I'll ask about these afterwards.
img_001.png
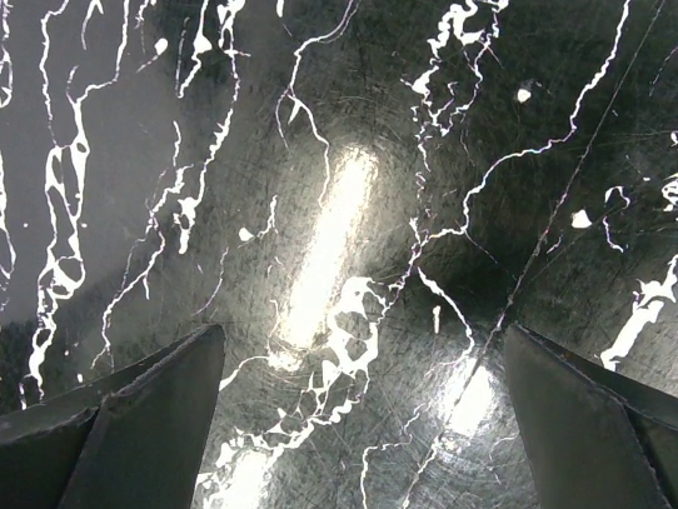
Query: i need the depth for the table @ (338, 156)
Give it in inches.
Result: Depth: 7.8 inches.
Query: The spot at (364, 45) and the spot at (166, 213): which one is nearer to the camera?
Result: The spot at (364, 45) is in front.
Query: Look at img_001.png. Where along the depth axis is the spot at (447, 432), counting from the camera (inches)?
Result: Maybe 7.8 inches.
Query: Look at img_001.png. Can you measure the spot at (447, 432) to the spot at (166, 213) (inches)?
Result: Just about 6.2 inches.
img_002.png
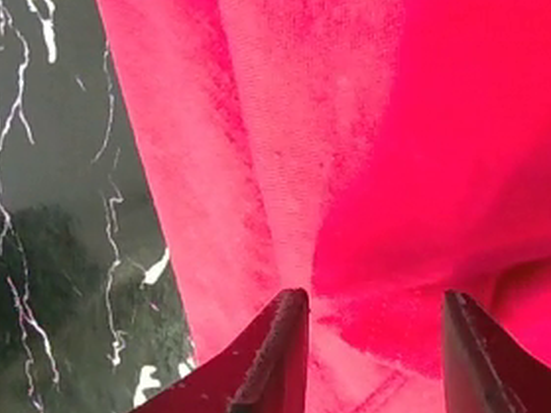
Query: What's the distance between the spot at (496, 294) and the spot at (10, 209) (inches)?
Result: They're about 7.0 inches apart.
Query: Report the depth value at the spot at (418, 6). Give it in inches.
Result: The camera is 4.9 inches from the spot at (418, 6).
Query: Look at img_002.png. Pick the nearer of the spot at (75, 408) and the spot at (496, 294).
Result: Closer: the spot at (496, 294)
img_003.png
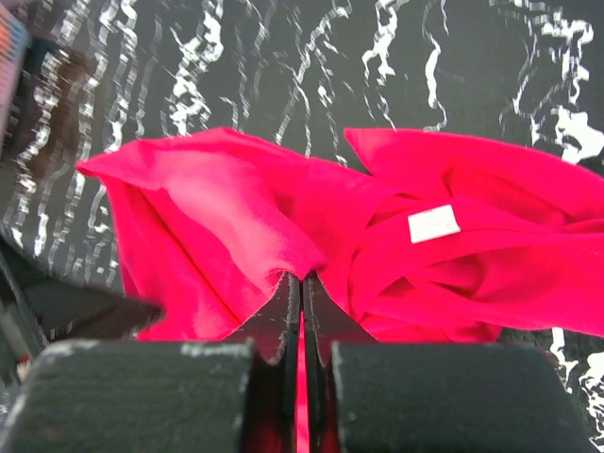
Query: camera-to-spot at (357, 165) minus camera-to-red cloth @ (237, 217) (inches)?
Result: It's 4.0 inches farther away.
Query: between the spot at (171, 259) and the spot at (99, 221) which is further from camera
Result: My answer is the spot at (99, 221).
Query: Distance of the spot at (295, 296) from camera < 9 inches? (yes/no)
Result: yes
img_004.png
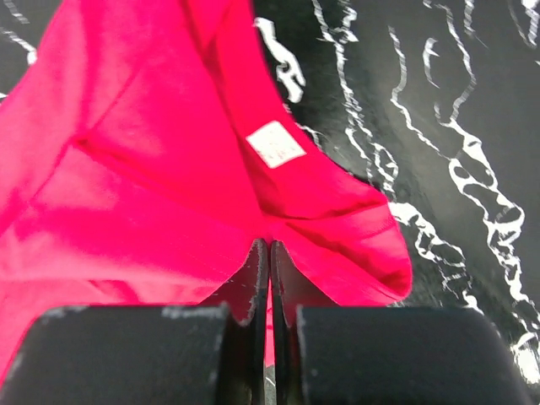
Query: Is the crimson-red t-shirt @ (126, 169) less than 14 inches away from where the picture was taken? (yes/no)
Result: yes
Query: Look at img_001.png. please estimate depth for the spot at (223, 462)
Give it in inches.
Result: It's roughly 9.5 inches from the lens.
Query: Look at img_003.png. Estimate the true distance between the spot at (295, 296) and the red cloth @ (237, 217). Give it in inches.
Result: It comes to 3.7 inches.
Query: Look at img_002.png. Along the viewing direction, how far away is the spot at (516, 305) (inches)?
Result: Close to 5.6 inches.
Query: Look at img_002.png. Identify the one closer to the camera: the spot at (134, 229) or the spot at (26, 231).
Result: the spot at (134, 229)
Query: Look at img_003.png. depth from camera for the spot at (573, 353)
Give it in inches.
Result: 8.5 inches.
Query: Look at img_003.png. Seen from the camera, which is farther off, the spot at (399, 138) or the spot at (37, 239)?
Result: The spot at (37, 239) is further.
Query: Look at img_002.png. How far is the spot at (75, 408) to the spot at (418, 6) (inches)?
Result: ~8.7 inches
